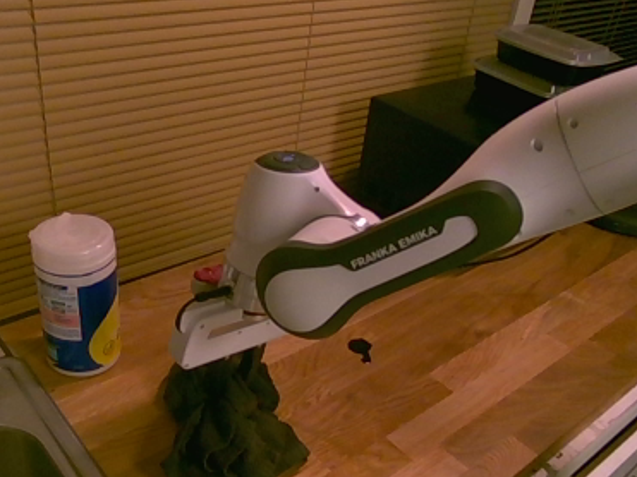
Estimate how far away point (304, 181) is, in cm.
70.5
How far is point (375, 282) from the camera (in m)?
0.61
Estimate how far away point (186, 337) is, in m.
0.78
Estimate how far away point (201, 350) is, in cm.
79.3
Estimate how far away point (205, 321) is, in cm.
76.7
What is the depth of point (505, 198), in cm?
55.7
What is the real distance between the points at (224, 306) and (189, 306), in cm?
4.4
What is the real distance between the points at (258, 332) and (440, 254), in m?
0.31
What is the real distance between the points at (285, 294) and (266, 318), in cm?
20.3
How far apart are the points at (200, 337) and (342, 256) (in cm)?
23.2
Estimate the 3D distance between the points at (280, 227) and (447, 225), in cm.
20.3
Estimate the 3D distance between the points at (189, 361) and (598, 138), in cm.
47.8
